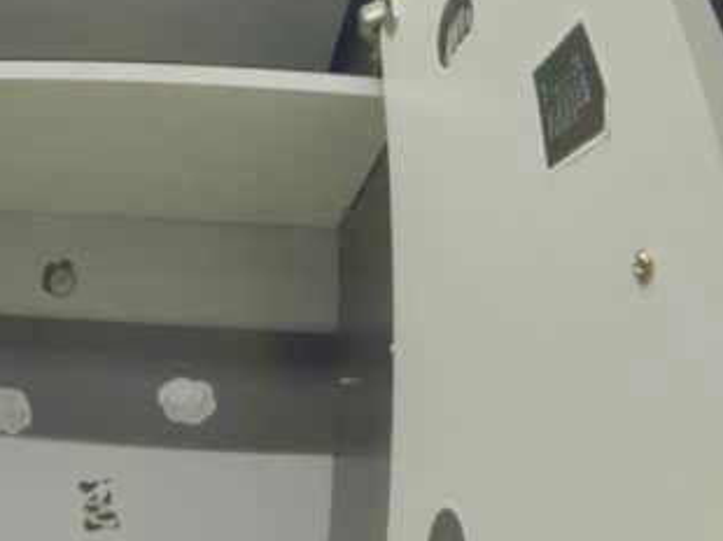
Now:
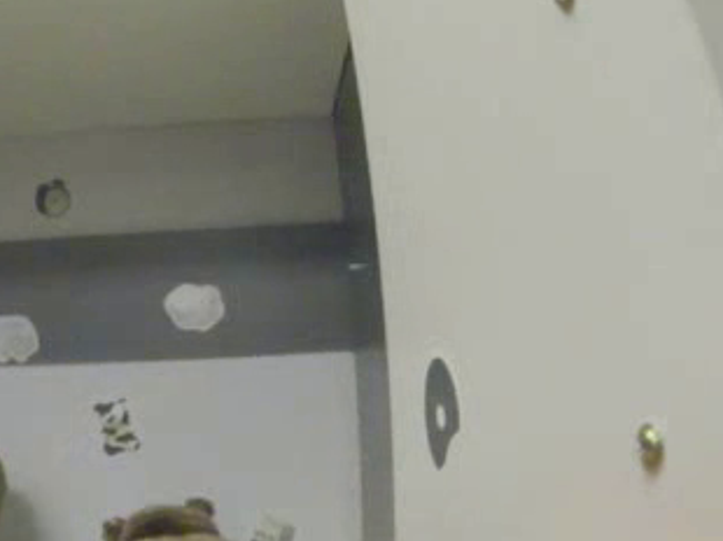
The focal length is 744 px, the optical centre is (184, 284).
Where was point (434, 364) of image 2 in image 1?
[444, 513]
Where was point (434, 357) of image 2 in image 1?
[444, 507]
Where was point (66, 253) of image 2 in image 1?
[67, 332]
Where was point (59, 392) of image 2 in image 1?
[45, 466]
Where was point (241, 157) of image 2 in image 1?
[248, 256]
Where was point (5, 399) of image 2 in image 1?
out of view
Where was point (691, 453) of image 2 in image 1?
out of view
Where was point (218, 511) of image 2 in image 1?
out of view
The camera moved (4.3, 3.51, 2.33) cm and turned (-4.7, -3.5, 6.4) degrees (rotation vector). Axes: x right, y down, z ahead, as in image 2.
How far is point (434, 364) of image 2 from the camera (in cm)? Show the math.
Same point in image 1: (444, 513)
Lens distortion: too large to triangulate
Depth by eye ~ 25.8 cm
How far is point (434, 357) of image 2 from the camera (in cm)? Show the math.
Same point in image 1: (444, 507)
Lens distortion: too large to triangulate
Depth by eye ~ 25.7 cm
